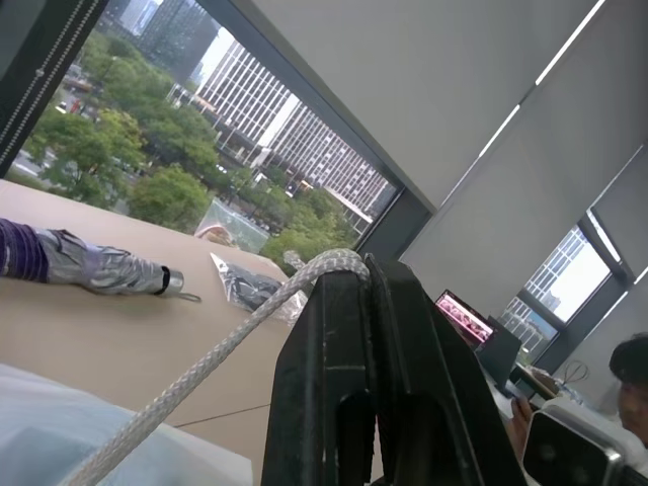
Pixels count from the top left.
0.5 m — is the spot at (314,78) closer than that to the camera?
no
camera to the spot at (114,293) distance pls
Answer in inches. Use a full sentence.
In this image, the depth of the spot at (114,293) is roughly 16.3 in.
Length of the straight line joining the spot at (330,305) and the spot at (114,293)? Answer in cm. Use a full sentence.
The actual distance between the spot at (330,305) and the spot at (114,293) is close to 40.8 cm.
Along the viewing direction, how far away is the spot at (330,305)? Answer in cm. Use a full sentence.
In this image, the depth of the spot at (330,305) is roughly 7.2 cm.
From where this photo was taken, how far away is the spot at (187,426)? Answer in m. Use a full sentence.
In camera coordinates, the spot at (187,426) has a depth of 0.311 m.
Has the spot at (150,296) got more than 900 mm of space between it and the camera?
no
